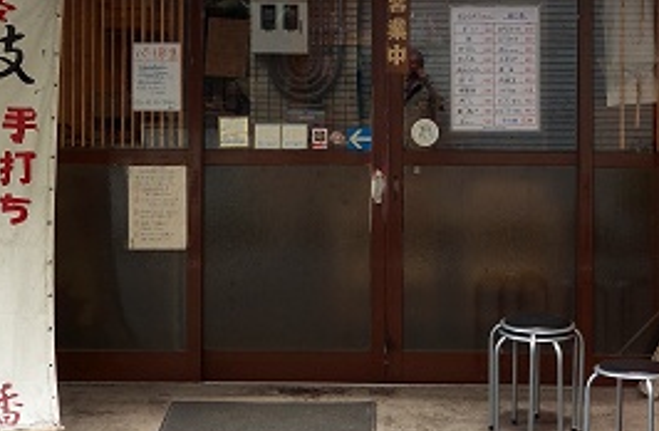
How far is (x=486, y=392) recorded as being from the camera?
893 centimetres

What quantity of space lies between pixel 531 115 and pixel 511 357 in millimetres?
1512

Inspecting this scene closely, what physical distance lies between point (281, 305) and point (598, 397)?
2.05 m

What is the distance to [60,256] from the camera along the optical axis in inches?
362

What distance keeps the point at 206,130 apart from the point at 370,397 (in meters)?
1.94

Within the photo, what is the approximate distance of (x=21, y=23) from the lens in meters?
7.80

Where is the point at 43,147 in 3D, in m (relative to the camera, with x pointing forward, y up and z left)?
(7.89, 0.37, 1.54)

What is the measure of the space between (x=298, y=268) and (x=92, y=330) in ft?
4.42

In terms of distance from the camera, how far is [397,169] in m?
8.98

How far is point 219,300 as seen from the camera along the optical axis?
9159 millimetres

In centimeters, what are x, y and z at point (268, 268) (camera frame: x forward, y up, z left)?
(912, -33, 38)

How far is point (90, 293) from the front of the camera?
9.22 meters

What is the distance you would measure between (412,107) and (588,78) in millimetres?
1116

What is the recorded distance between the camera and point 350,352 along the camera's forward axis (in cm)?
912

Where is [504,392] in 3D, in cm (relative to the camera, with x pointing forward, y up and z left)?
(893, -109, -108)

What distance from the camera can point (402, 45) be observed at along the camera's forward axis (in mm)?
8946

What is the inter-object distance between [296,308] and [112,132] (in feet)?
5.22

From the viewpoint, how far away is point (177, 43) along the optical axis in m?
9.03
